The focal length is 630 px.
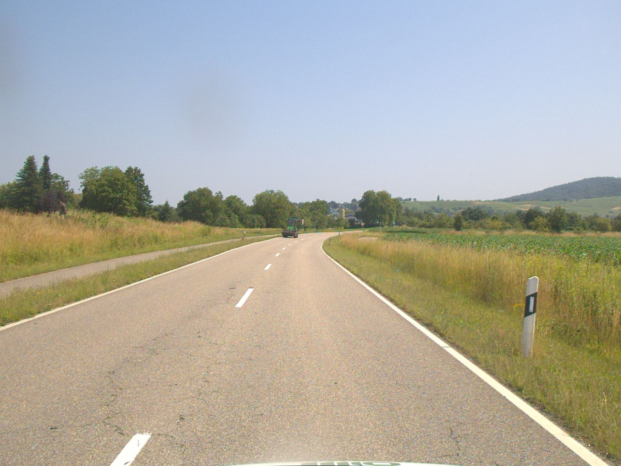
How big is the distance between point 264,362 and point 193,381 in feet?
3.78

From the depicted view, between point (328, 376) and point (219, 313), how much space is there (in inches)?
200

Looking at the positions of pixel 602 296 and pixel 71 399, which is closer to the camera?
pixel 71 399

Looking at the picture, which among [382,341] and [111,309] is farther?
[111,309]

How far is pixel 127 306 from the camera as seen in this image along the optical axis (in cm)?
1209

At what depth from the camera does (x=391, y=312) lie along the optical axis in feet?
39.7

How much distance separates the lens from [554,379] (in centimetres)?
613

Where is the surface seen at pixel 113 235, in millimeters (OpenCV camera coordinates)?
(-11521, 110, 36702)

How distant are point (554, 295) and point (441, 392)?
21.3 feet

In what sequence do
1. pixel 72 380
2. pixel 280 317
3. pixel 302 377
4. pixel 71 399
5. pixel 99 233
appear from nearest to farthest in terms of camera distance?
pixel 71 399
pixel 72 380
pixel 302 377
pixel 280 317
pixel 99 233

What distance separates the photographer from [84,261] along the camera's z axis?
26.8 meters

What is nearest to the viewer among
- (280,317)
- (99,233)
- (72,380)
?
(72,380)

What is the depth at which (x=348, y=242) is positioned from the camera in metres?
51.7

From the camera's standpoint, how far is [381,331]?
31.9 feet

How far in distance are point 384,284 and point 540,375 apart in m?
10.4

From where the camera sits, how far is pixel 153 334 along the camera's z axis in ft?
29.7

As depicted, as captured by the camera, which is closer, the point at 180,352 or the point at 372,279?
the point at 180,352

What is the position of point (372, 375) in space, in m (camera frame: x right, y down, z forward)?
(0.67, 1.45, 6.71)

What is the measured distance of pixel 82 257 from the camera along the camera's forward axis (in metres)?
30.4

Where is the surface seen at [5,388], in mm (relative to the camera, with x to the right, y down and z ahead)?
(-2857, 1383, 5905)

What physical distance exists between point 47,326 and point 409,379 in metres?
5.90

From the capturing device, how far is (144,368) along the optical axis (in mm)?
6878

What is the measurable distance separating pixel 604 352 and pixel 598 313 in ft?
2.64
